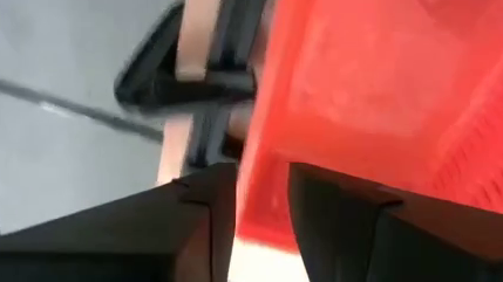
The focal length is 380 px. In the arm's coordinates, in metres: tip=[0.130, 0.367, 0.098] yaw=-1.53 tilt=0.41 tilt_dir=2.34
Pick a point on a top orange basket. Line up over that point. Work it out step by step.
Top orange basket: pixel (414, 76)
Spot straight below the gripper: (313, 41)
Offset right in the image ~ 0.051 m
Offset up in the image ~ -0.013 m
Image right, in the arm's axes = (cos(yaw), sin(yaw)) = (cos(-1.53), sin(-1.53)) = (0.041, -0.999)
Image up, in the arm's axes = (-sin(yaw), cos(yaw)) = (0.999, 0.041)
Move = offset right * image right + offset up * image up = 0.051 * (0.041, -0.999) + (-0.013) * (0.999, 0.041) = (-0.011, -0.051) m
Goal = tip + move = (0.130, 0.367) + (-0.011, -0.051) = (0.119, 0.316) m
Distance to move = sqrt((-0.011)**2 + (-0.051)**2) = 0.052 m
Already lined up (within 0.02 m)? 0.052 >= 0.02, so no
